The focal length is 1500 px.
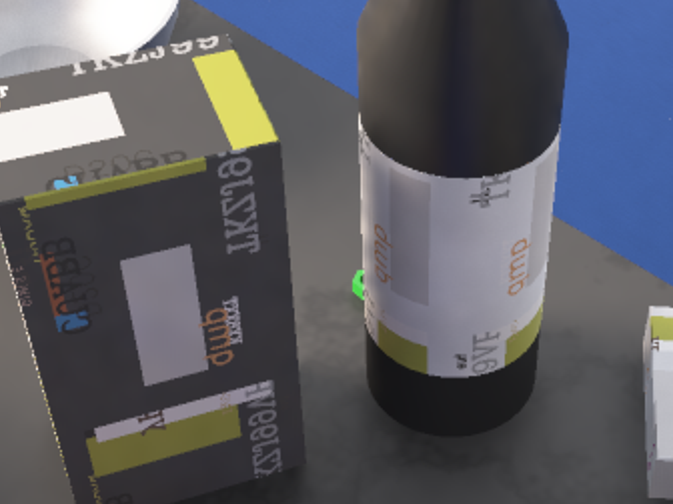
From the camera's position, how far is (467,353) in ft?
1.990

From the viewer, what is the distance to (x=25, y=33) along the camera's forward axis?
2.772 feet

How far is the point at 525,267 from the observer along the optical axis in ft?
1.920

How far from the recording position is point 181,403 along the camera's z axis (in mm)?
586

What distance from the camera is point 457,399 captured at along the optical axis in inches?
24.68

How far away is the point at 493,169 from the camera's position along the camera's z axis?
0.538m

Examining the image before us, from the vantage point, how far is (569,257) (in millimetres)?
721

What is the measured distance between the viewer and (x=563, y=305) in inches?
27.51

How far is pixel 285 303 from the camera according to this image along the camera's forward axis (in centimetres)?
56.6
